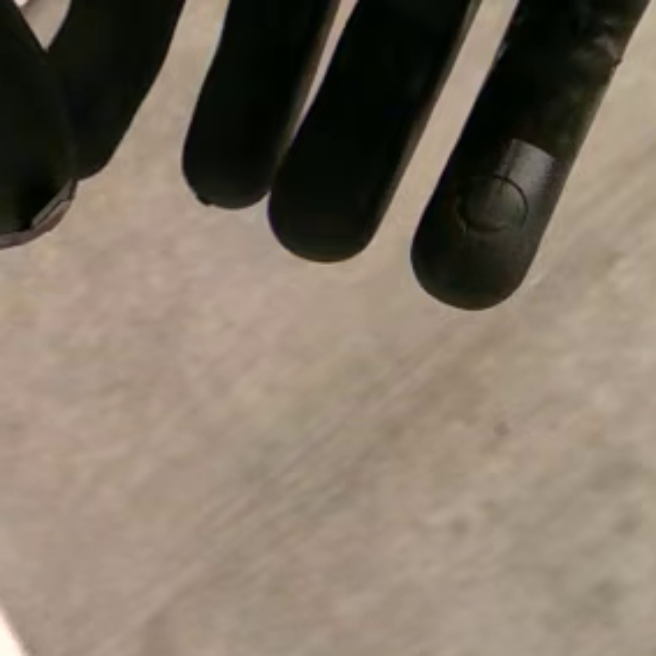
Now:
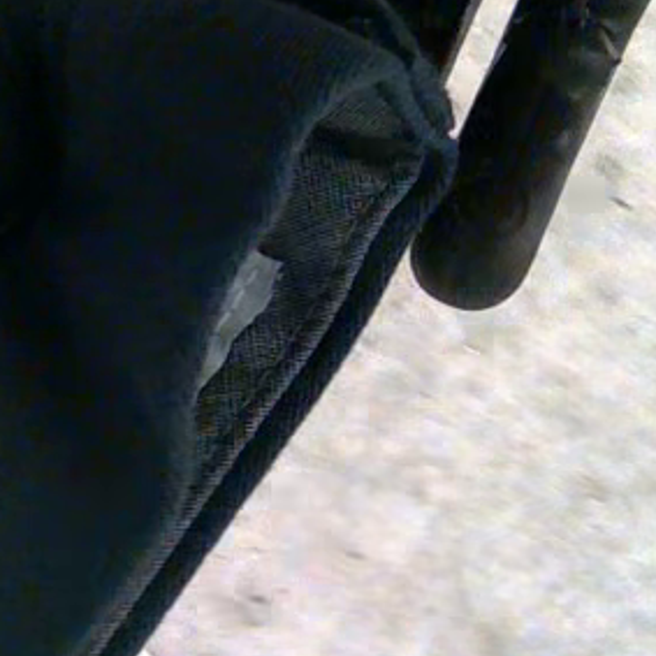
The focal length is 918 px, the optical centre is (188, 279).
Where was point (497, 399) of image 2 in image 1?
out of view
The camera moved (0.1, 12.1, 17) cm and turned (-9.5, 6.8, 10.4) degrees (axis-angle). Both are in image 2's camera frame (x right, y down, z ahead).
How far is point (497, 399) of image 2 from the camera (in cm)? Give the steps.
In image 1: out of view, so can't triangulate
Estimated depth ≈ 51.6 cm
